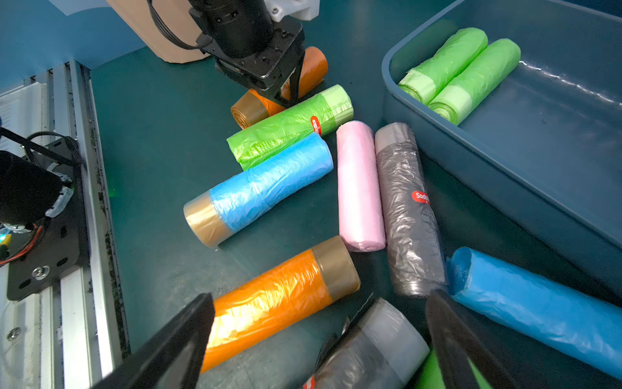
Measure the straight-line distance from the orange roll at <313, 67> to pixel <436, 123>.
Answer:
I get 17.6 cm.
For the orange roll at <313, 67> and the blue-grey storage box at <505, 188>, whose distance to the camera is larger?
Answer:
The orange roll, it's more distant.
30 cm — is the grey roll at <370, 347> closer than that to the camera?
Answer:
Yes
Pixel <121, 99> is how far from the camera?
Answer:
I'd estimate 36.9 cm.
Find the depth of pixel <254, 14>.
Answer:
It's about 18.0 cm away.
